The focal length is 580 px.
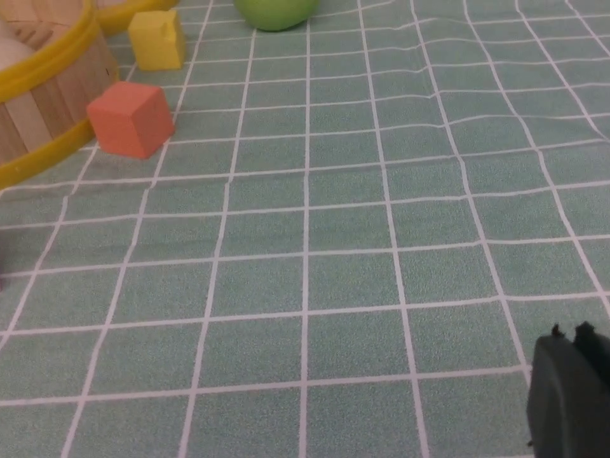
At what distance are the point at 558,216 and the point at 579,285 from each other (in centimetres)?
4.8

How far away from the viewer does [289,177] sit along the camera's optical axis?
1.178 ft

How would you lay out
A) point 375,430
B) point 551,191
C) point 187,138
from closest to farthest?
1. point 375,430
2. point 551,191
3. point 187,138

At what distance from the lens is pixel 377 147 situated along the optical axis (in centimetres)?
35.8

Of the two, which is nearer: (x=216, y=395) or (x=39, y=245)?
(x=216, y=395)

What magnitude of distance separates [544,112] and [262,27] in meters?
0.268

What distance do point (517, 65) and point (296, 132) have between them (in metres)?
0.169

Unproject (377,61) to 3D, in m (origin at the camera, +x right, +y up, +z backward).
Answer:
(0.056, 0.130, -0.447)

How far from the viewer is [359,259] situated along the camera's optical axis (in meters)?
0.289

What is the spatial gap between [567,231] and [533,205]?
0.025 m

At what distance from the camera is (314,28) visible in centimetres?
51.9

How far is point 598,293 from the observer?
0.247 meters

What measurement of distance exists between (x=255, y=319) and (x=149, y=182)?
0.473 ft

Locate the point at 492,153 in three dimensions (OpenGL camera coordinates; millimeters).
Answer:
(111, 45, -336)

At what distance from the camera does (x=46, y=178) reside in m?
0.391

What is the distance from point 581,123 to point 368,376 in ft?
0.737

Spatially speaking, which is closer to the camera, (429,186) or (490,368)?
(490,368)

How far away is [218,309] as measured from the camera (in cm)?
28.7

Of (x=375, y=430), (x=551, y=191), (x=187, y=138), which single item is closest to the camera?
(x=375, y=430)

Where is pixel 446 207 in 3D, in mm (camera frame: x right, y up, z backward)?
(76, 11, -304)

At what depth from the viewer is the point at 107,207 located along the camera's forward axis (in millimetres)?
360

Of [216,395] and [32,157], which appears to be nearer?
[216,395]

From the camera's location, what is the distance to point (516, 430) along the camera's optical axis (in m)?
0.211
